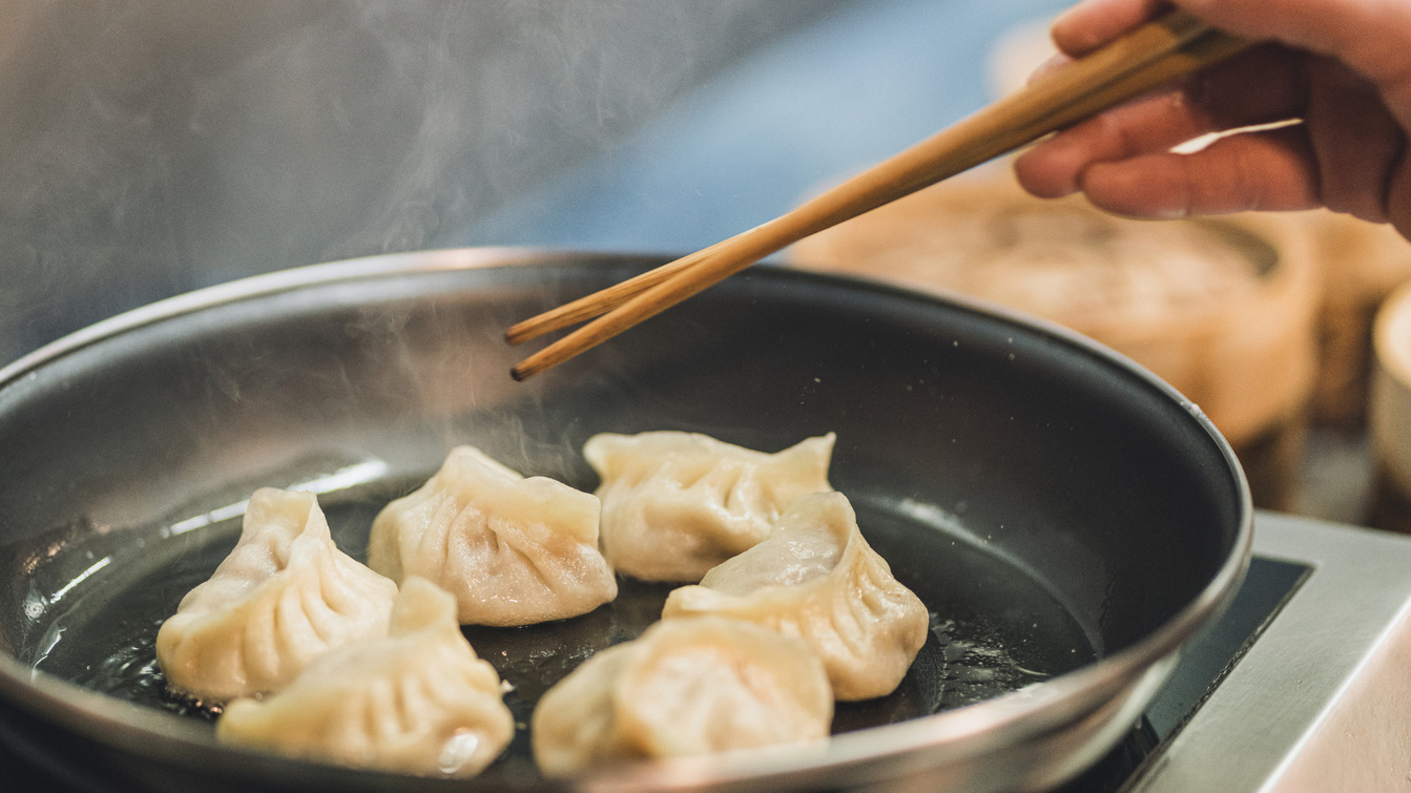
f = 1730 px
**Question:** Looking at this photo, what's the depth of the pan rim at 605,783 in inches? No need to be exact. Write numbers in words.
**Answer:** Twelve inches.

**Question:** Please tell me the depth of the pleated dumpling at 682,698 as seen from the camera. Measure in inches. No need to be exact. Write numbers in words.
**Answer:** Fourteen inches.

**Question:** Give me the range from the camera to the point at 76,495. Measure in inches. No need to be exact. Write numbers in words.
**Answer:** Eighteen inches.

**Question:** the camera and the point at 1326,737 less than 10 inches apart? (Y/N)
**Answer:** N.

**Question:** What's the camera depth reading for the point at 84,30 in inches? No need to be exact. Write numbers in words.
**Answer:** Twenty inches.

